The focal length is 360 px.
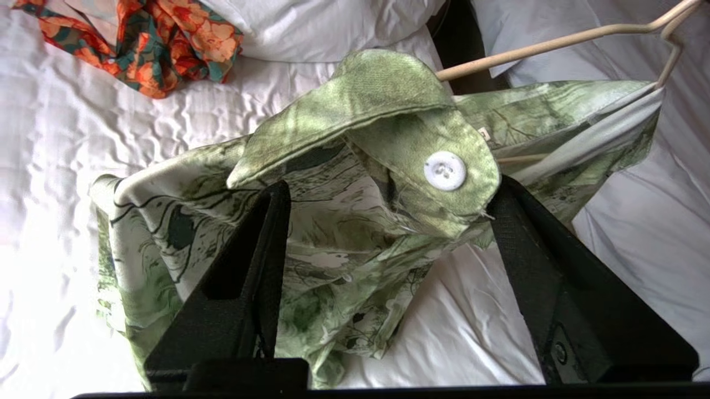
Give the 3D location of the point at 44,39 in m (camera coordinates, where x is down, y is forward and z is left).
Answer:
(-0.339, 0.731, 0.641)

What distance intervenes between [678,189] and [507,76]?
0.734 meters

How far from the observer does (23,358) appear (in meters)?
0.494

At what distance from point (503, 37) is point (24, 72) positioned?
1499 millimetres

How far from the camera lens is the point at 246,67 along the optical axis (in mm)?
863

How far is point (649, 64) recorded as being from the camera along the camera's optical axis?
52.74 inches

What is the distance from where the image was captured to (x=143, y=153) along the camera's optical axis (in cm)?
69.1

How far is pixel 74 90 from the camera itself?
70.5 cm

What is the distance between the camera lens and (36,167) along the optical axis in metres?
0.619

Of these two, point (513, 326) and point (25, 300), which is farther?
point (513, 326)

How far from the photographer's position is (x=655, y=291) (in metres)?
1.048

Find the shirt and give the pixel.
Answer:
[344,239]

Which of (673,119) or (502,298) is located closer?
(502,298)

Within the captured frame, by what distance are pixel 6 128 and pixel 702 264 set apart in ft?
5.429

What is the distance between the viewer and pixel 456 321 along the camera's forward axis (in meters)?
0.697

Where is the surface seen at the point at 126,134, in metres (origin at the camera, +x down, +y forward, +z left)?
(-0.134, 0.698, 0.449)

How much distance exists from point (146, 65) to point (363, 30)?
0.508 m

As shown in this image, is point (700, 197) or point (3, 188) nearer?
point (3, 188)
